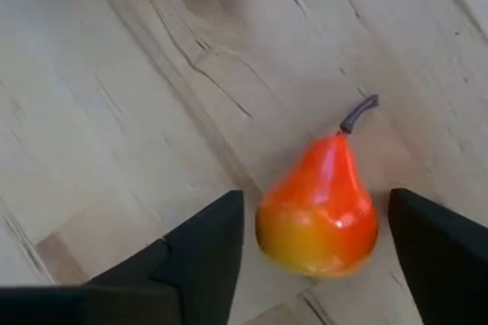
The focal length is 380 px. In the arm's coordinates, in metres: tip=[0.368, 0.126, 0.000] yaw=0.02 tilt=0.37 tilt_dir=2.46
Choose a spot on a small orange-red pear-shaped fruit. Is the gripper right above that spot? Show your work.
Small orange-red pear-shaped fruit: pixel (318, 223)
Going straight down, the gripper lands at: (325, 203)
Gap right in the picture: about 0.001 m
Gap up in the picture: about 0.000 m
Picture right, in the arm's axes = (cos(yaw), sin(yaw)) = (cos(0.02), sin(0.02)) = (1.000, 0.020)
Picture up, in the arm's axes = (-sin(yaw), cos(yaw)) = (-0.020, 1.000)
Move = gap right * picture right + gap up * picture up = 0.001 * (1.000, 0.020) + 0.000 * (-0.020, 1.000) = (0.001, 0.000) m
Goal = tip + move = (0.368, 0.126) + (0.001, 0.000) = (0.369, 0.126) m
Length of the move = sqrt(0.001^2 + 0.000^2) = 0.001 m
Lined up (within 0.02 m)? 0.001 < 0.02, so yes
